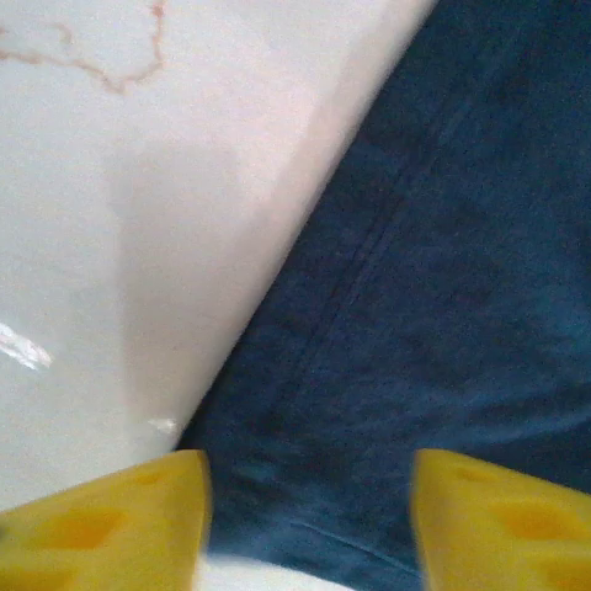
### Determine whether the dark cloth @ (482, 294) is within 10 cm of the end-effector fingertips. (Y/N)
Y

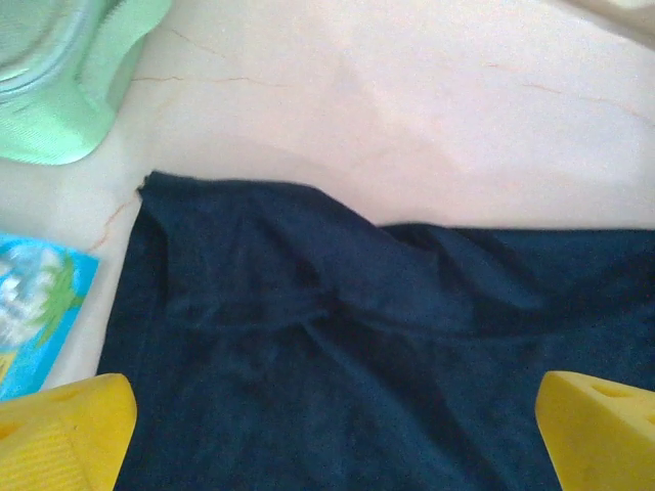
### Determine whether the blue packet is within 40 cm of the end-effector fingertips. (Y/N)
Y

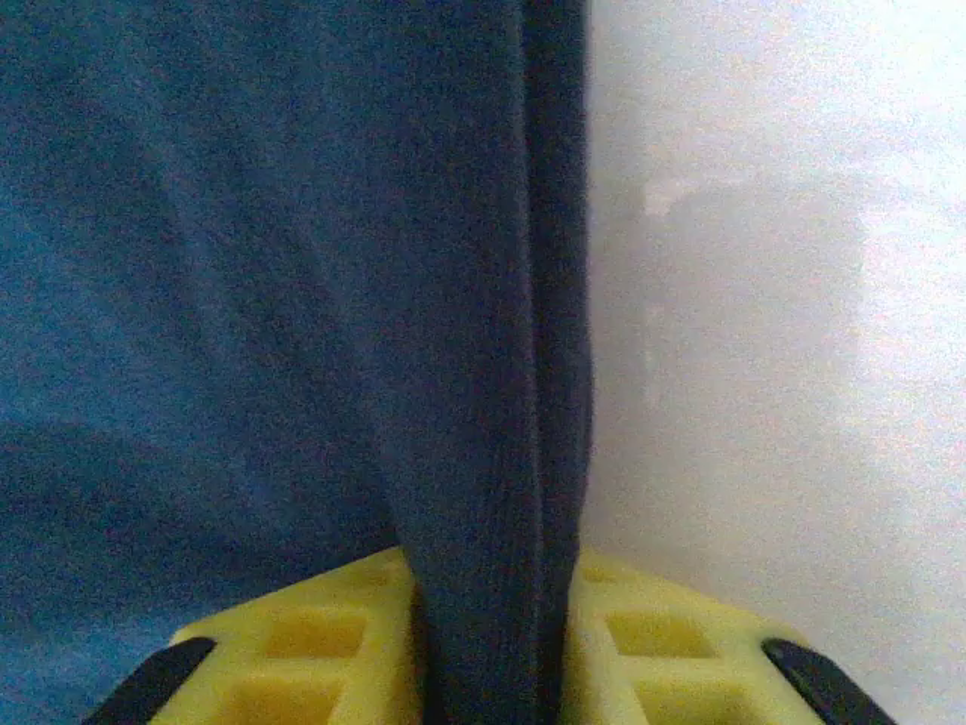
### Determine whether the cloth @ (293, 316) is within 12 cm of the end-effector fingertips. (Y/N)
Y

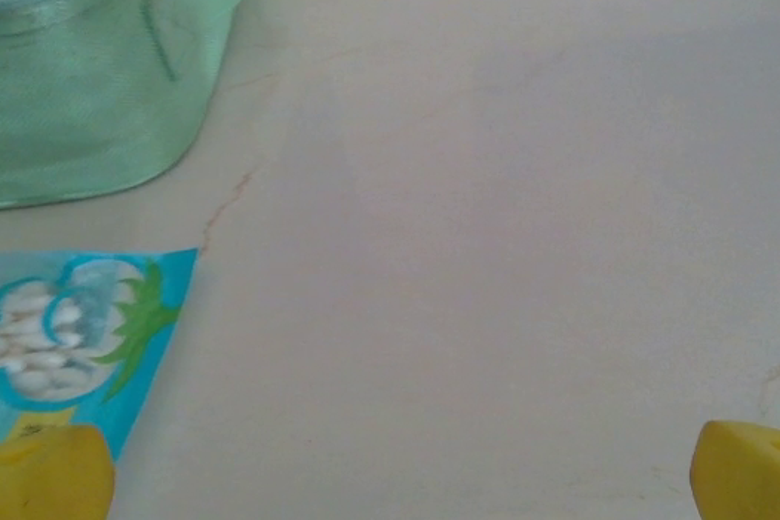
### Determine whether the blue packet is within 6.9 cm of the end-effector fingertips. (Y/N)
N

